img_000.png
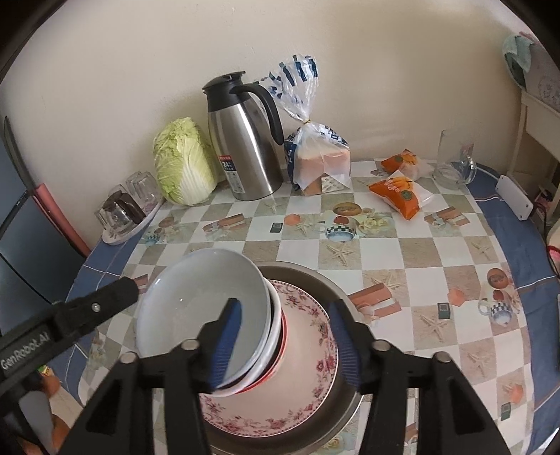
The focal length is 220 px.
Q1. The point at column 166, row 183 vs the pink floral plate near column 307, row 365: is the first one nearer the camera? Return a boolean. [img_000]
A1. False

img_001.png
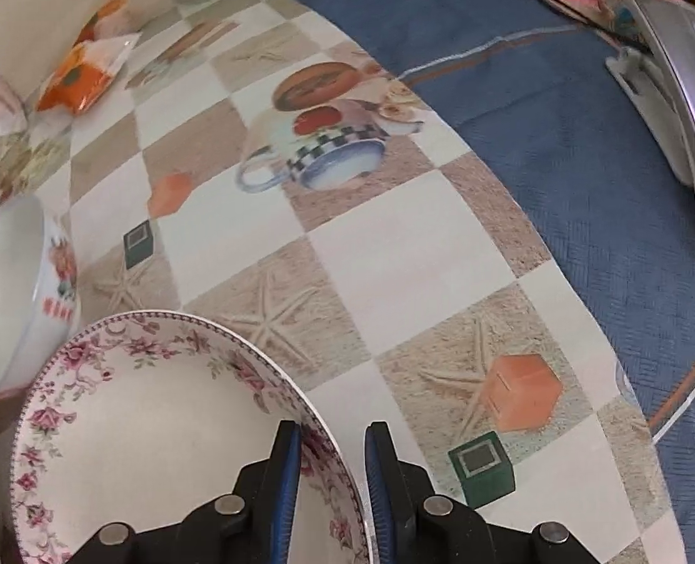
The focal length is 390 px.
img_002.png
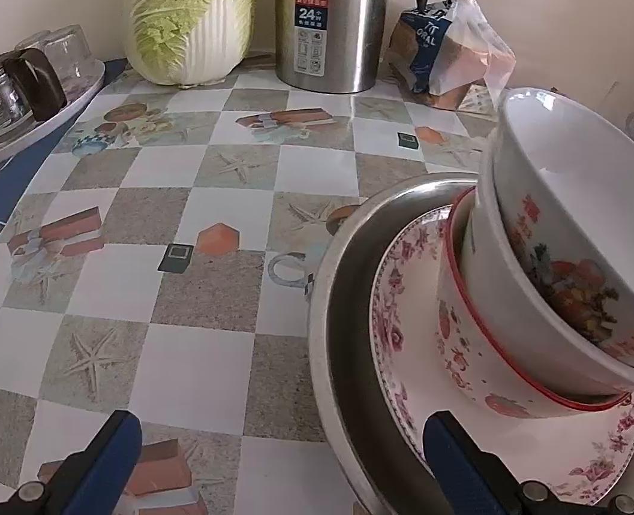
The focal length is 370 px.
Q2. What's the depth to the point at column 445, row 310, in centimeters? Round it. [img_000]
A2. 22

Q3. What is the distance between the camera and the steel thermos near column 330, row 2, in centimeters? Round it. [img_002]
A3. 32

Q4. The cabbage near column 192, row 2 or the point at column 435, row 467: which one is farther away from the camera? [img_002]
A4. cabbage near column 192, row 2

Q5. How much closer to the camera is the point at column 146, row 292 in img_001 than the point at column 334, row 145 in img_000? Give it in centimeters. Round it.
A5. 20

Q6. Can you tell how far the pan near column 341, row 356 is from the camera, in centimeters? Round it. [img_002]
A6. 15

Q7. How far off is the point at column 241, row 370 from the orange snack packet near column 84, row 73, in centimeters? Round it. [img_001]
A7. 30

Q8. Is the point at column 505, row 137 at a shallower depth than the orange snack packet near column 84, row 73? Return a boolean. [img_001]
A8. True

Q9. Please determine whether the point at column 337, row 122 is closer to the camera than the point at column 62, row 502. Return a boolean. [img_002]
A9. False

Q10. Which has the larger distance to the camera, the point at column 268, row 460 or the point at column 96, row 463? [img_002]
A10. point at column 268, row 460

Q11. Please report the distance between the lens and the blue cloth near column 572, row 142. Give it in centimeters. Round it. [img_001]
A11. 17

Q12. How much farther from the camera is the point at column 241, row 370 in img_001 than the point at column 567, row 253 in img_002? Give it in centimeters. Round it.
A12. 6

